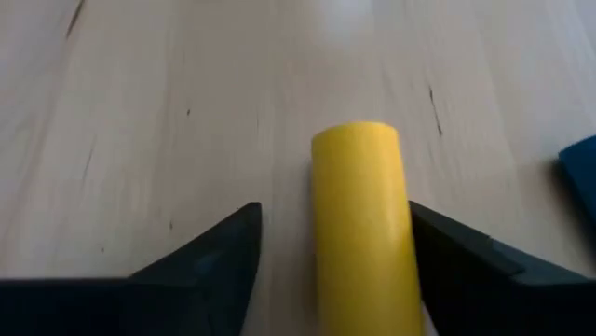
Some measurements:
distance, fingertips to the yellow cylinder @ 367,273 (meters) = 0.037
